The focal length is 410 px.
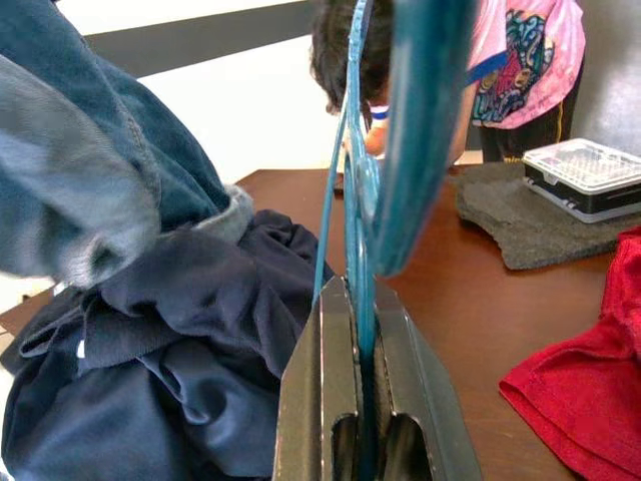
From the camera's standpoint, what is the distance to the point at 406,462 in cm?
6.5

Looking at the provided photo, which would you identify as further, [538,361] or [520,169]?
[520,169]

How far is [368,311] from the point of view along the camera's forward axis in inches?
3.16

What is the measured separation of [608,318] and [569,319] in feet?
0.12

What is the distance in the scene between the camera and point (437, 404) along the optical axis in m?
0.07

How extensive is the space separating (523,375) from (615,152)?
356mm

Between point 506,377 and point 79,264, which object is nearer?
point 79,264

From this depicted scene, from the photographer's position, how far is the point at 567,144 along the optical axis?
555 millimetres

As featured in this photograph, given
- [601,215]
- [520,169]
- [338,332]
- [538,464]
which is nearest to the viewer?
[338,332]

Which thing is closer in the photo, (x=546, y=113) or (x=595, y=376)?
(x=595, y=376)

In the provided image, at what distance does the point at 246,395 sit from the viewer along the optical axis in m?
0.21

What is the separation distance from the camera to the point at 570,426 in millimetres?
260

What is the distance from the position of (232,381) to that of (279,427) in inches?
6.07

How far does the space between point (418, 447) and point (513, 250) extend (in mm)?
444

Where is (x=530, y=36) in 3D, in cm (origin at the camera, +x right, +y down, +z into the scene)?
(45.6, -42.9, 88.0)

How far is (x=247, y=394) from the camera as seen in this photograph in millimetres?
211

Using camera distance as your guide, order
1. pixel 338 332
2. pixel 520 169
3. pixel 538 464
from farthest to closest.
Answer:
pixel 520 169
pixel 538 464
pixel 338 332

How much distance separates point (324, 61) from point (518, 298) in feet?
1.73

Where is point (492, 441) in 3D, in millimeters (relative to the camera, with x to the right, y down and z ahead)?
(117, 139, 275)

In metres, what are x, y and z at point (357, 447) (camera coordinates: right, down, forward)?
(0.006, 0.034, 0.066)

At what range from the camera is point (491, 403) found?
0.30 m

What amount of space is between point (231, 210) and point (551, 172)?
42.3 centimetres

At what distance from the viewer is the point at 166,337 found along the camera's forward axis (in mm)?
209
